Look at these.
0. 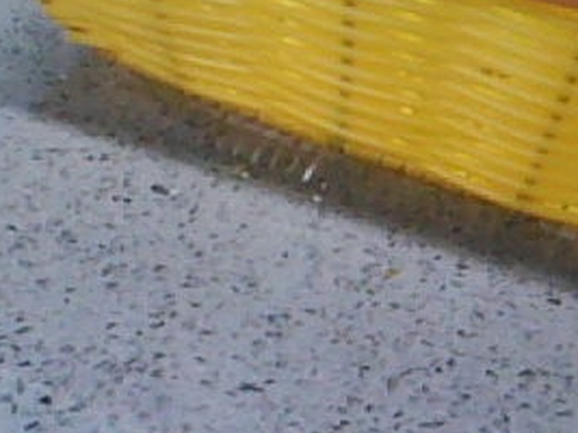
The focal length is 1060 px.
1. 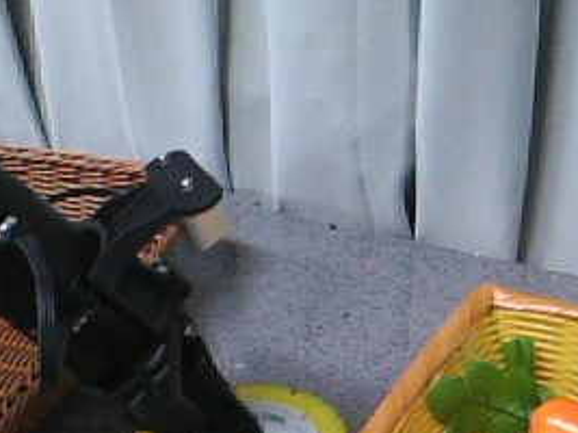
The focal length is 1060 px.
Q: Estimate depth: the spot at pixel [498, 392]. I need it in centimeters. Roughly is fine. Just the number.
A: 55
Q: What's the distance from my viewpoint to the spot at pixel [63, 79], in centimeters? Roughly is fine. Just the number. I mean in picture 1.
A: 87
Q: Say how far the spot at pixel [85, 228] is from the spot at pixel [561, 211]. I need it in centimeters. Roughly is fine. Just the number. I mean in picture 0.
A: 10
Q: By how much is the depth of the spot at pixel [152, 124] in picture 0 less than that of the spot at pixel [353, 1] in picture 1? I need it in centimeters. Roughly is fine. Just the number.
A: 45
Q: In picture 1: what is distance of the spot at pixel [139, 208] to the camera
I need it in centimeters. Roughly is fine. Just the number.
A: 49
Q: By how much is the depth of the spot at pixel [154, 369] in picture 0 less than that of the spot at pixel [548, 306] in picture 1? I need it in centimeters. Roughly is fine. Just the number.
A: 41
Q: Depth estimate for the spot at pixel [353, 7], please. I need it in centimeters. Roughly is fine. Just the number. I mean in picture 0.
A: 21
